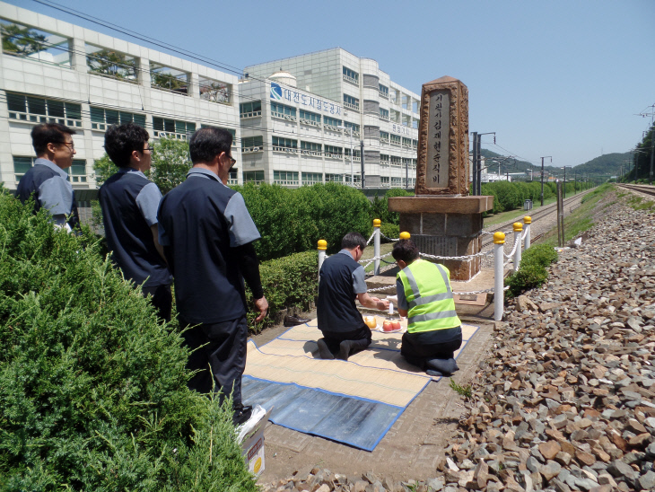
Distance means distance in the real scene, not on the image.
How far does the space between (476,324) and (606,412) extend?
11.9 feet

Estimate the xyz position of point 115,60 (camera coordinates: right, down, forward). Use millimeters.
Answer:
(-14144, -12350, 28766)

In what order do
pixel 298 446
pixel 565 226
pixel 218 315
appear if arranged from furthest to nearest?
pixel 565 226
pixel 298 446
pixel 218 315

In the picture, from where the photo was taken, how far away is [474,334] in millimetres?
5949

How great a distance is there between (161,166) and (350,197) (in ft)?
40.0

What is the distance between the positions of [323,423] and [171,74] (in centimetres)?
3528

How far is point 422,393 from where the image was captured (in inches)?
162

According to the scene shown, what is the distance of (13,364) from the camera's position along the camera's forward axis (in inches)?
47.3

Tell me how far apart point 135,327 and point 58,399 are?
1.06 feet

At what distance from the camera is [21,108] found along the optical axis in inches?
930

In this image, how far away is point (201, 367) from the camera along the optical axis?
263 cm

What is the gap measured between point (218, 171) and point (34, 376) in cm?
177

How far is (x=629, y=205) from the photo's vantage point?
65.1 ft

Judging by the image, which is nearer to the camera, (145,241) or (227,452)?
(227,452)

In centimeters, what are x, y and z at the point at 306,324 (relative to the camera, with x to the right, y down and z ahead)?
(-33, 122, 673)

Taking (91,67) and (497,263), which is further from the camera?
(91,67)

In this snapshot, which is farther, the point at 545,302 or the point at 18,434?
the point at 545,302

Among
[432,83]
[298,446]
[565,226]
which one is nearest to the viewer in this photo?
[298,446]

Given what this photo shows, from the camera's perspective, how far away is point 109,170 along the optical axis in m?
21.8

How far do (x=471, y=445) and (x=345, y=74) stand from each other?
56.4 metres

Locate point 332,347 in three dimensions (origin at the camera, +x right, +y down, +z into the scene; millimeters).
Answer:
(59, 1220, 5172)

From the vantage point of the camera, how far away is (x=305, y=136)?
1871 inches

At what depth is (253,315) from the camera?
6242mm
